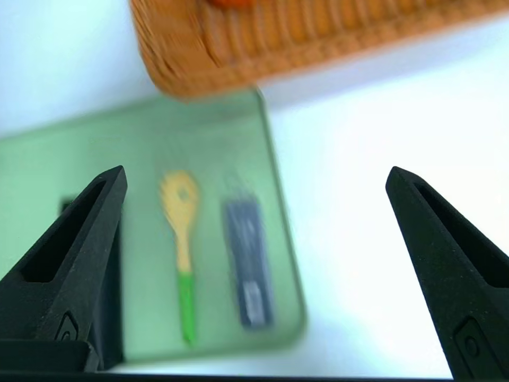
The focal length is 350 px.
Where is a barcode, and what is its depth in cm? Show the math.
Position in the image: (252, 291)
Edge pixels: (250, 282), (257, 325)
Size in the image = sqrt((257 - 250)^2 + (325 - 282)^2) = 44 px
True size ≈ 4.1 cm
Distance = focal length * true size / size in the image = 350 * 4.1 / 44 = 32.6 cm
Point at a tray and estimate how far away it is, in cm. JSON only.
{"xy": [9, 179], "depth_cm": 38.8}
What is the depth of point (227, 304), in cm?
34.5
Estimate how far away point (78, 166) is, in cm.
37.2
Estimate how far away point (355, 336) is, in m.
0.325
